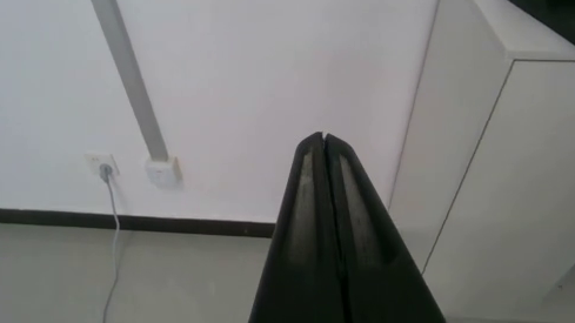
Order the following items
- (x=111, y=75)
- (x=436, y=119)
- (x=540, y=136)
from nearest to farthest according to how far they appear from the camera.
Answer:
(x=540, y=136) → (x=436, y=119) → (x=111, y=75)

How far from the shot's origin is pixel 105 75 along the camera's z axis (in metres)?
0.711

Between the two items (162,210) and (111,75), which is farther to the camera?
(162,210)

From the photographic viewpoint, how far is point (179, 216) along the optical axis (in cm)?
98.3

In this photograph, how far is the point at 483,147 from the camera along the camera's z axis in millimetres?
428

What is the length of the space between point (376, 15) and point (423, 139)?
0.211 m

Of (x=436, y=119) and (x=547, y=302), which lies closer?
(x=436, y=119)

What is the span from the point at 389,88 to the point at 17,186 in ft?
2.981

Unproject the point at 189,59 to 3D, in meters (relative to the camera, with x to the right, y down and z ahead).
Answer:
(-0.173, -0.181, 0.679)

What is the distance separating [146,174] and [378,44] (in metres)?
0.580

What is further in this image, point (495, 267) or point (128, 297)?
point (128, 297)

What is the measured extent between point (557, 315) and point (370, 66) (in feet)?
2.041

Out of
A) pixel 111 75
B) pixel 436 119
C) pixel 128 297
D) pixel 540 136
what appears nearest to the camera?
pixel 540 136

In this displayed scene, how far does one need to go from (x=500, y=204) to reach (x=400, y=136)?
0.932 ft

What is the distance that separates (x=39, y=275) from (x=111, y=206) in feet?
0.806

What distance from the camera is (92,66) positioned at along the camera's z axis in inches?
27.55

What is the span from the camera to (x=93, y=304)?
0.905 metres

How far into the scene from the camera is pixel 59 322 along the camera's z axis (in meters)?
0.881

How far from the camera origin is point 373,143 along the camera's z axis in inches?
30.55

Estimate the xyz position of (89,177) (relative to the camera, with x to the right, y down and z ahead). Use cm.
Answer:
(-46.6, 3.8, 90.5)

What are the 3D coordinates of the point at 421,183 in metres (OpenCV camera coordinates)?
(0.219, 0.036, 0.626)

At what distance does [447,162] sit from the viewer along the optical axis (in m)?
0.511

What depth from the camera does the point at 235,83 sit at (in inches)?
27.76
